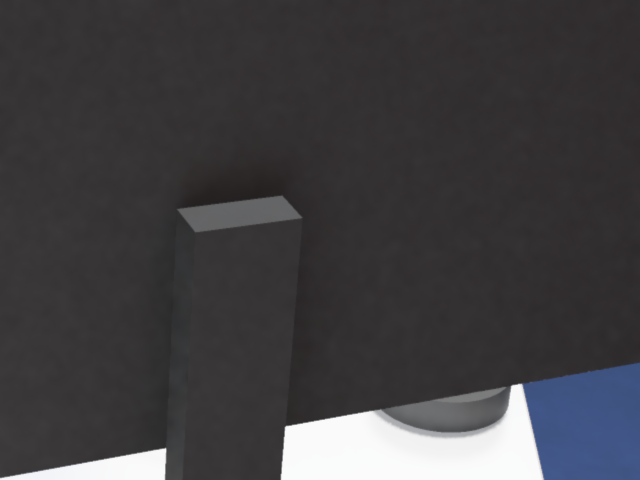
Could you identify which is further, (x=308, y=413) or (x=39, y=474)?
(x=39, y=474)

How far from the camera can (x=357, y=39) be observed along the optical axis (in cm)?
89.6

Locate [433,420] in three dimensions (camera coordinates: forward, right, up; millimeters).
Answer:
(1249, 76, -121)

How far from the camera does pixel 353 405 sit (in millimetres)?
1000

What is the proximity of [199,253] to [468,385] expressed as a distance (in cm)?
21.5

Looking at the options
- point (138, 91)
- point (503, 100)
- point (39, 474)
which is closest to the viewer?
point (138, 91)

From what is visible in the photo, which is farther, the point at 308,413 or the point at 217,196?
the point at 308,413

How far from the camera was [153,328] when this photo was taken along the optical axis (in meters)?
0.924

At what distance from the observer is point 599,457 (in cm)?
241.0

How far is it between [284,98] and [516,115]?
0.133m

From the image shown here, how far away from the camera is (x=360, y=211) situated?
943 millimetres

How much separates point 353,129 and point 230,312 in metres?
0.109

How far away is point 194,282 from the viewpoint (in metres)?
0.889

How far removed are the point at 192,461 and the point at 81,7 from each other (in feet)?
0.802

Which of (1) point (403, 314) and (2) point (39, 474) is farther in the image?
(2) point (39, 474)

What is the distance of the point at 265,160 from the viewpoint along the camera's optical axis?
0.906m

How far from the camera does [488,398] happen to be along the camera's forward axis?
1251 mm

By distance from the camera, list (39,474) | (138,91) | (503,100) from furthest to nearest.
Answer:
(39,474) → (503,100) → (138,91)

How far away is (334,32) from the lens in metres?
0.889

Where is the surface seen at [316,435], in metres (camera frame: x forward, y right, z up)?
(1.237, -0.002, -0.130)

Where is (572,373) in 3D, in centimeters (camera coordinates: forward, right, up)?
(105.7, 14.3, -7.6)

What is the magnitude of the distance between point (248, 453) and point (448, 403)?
316 mm

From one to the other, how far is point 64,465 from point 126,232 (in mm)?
132
